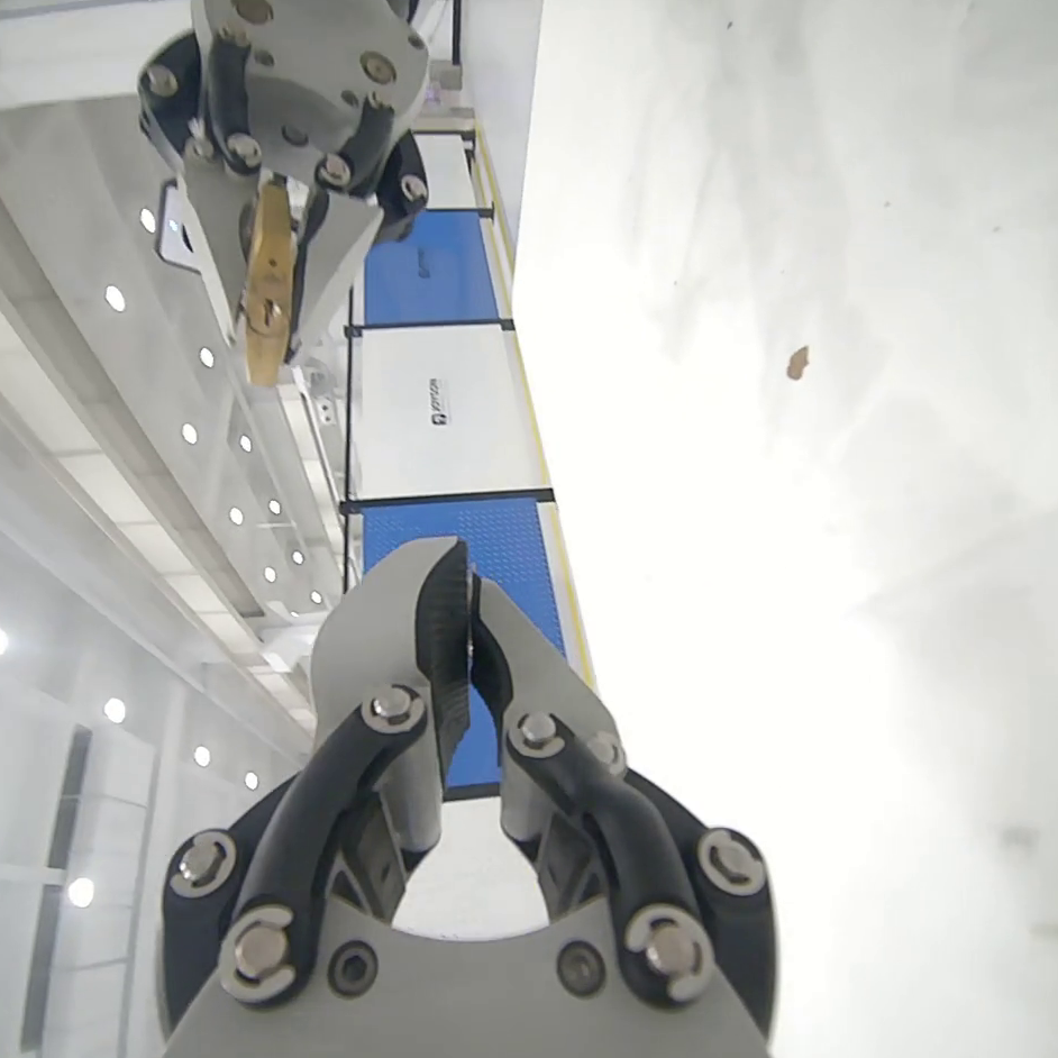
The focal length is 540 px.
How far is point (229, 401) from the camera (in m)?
5.929
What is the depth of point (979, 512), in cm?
14.2
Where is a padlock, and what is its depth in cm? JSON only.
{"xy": [266, 288], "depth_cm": 13.7}
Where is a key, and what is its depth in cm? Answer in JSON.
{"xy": [471, 596], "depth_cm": 12.4}
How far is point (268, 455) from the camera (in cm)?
618.7
